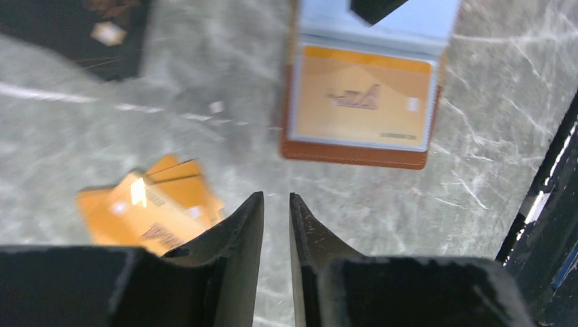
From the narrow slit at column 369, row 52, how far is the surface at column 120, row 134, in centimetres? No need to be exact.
My estimate is 17 cm.
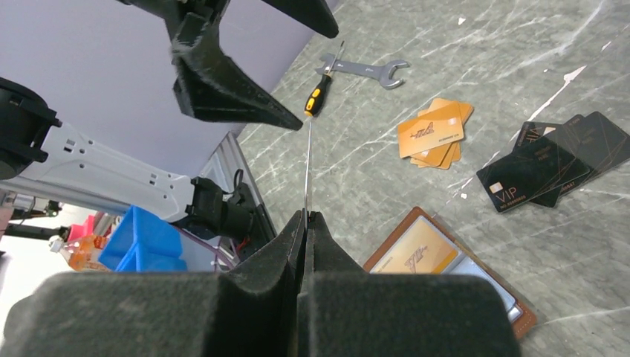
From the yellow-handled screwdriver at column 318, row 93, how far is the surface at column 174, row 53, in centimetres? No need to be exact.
My estimate is 45 cm.
